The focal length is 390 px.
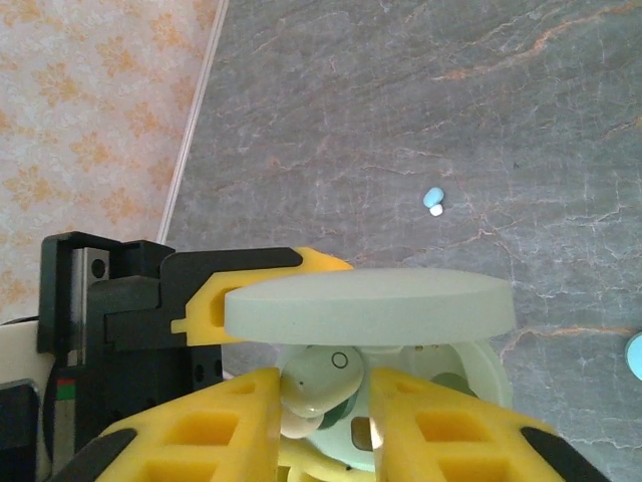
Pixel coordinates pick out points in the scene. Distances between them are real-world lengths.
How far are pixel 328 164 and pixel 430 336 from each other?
16.12 inches

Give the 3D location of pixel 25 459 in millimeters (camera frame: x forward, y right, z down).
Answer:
(113, -87, 64)

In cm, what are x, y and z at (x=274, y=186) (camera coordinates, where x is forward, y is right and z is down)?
(50.1, -6.5, -6.6)

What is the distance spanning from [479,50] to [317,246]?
0.26 metres

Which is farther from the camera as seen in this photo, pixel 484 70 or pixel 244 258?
pixel 484 70

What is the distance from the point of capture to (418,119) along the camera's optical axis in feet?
1.34

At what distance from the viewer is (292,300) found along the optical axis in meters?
0.07

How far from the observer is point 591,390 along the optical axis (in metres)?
0.31

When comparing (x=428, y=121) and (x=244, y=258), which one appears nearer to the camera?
(x=244, y=258)

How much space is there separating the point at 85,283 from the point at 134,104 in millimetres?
578

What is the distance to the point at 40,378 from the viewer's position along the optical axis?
0.384 feet

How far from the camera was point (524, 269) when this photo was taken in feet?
1.12

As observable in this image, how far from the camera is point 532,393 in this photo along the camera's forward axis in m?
0.33

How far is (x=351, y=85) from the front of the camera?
18.02 inches

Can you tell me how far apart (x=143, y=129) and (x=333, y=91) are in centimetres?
34.1

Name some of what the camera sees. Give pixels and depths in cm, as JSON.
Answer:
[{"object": "grey stone-look table", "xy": [522, 111], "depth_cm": 35.7}, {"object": "loose earbud", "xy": [434, 201], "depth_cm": 37.7}]

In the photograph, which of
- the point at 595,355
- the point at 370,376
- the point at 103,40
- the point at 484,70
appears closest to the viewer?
the point at 370,376

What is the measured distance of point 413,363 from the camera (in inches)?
3.80
